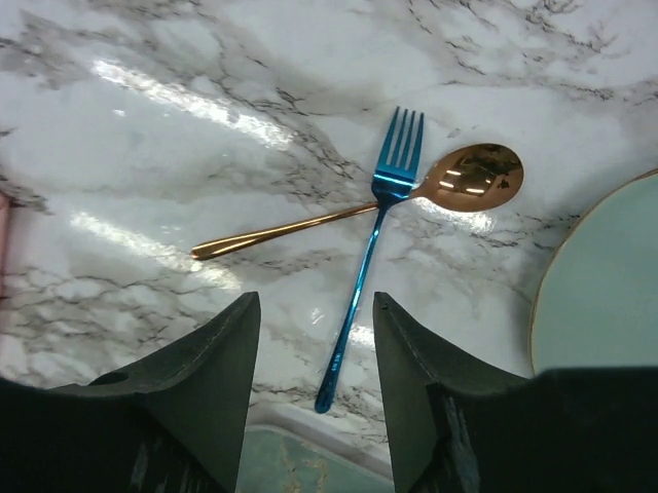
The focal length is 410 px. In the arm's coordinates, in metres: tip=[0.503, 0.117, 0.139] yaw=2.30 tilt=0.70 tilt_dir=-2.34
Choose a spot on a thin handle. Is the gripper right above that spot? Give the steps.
Thin handle: pixel (327, 389)
Spot straight below the gripper: (333, 248)
Gap right in the image ≈ -0.006 m
Gap up in the image ≈ -0.102 m
Image right, in the arm's axes = (cos(yaw), sin(yaw)) = (cos(2.30), sin(2.30)) = (-0.666, 0.746)
Image up, in the arm's axes = (-sin(yaw), cos(yaw)) = (-0.746, -0.666)
Move = gap right × image right + gap up × image up = -0.006 × (-0.666, 0.746) + (-0.102) × (-0.746, -0.666) = (0.080, 0.063) m
Goal = tip + move = (0.503, 0.117) + (0.080, 0.063) = (0.583, 0.180) m
Length of the move = √(0.080² + 0.063²) = 0.102 m
Lined up (within 0.02 m)? 0.102 ≥ 0.02, so no
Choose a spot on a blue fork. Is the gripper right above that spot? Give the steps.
Blue fork: pixel (394, 179)
Spot straight below the gripper: (333, 248)
Gap right in the image ≈ 0.037 m
Gap up in the image ≈ 0.045 m
Image right, in the arm's axes = (cos(yaw), sin(yaw)) = (cos(2.30), sin(2.30)) = (-0.666, 0.746)
Image up, in the arm's axes = (-sin(yaw), cos(yaw)) = (-0.746, -0.666)
Move = gap right × image right + gap up × image up = 0.037 × (-0.666, 0.746) + 0.045 × (-0.746, -0.666) = (-0.058, -0.002) m
Goal = tip + move = (0.503, 0.117) + (-0.058, -0.002) = (0.445, 0.115) m
Length of the move = √((-0.058)² + (-0.002)²) = 0.058 m
Lined up (within 0.02 m)? 0.058 ≥ 0.02, so no
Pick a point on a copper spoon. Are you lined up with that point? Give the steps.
Copper spoon: pixel (478, 177)
Spot straight below the gripper: (333, 248)
Gap right in the image ≈ 0.084 m
Gap up in the image ≈ 0.044 m
Image right, in the arm's axes = (cos(yaw), sin(yaw)) = (cos(2.30), sin(2.30)) = (-0.666, 0.746)
Image up, in the arm's axes = (-sin(yaw), cos(yaw)) = (-0.746, -0.666)
Move = gap right × image right + gap up × image up = 0.084 × (-0.666, 0.746) + 0.044 × (-0.746, -0.666) = (-0.089, 0.033) m
Goal = tip + move = (0.503, 0.117) + (-0.089, 0.033) = (0.414, 0.150) m
Length of the move = √((-0.089)² + 0.033²) = 0.095 m
Lined up (within 0.02 m)? 0.095 ≥ 0.02, so no
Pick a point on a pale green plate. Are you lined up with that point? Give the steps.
Pale green plate: pixel (594, 313)
Spot straight below the gripper: (333, 248)
Gap right in the image ≈ 0.164 m
Gap up in the image ≈ -0.041 m
Image right, in the arm's axes = (cos(yaw), sin(yaw)) = (cos(2.30), sin(2.30)) = (-0.666, 0.746)
Image up, in the arm's axes = (-sin(yaw), cos(yaw)) = (-0.746, -0.666)
Move = gap right × image right + gap up × image up = 0.164 × (-0.666, 0.746) + (-0.041) × (-0.746, -0.666) = (-0.079, 0.150) m
Goal = tip + move = (0.503, 0.117) + (-0.079, 0.150) = (0.424, 0.267) m
Length of the move = √((-0.079)² + 0.150²) = 0.170 m
Lined up (within 0.02 m)? 0.170 ≥ 0.02, so no
